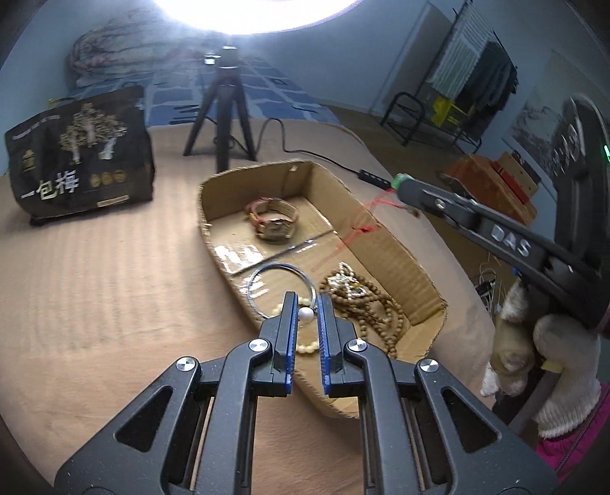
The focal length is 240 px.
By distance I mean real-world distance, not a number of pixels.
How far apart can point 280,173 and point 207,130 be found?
0.745ft

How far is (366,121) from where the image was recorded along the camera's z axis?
1745 mm

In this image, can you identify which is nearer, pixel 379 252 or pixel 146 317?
pixel 146 317

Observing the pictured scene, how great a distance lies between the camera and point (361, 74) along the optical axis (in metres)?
1.562

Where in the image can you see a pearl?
(305, 314)

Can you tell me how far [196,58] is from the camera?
67.6cm

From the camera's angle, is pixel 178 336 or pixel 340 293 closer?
pixel 178 336

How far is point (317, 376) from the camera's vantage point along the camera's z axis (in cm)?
19.3

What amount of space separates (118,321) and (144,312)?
0.031m

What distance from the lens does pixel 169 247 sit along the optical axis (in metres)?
0.234

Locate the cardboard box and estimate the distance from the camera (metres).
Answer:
(396, 262), 0.264 metres

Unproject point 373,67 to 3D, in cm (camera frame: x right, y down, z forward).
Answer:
(56.6, -145.3, 152.1)

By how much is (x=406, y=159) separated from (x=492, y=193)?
2.169 feet

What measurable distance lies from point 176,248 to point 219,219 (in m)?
0.064

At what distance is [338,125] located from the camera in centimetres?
58.8

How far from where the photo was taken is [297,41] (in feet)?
3.827

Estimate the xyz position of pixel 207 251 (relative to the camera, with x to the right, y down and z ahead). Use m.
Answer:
(-0.110, 0.012, 0.247)

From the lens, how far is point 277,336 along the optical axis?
3.37 inches

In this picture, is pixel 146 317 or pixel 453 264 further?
pixel 453 264
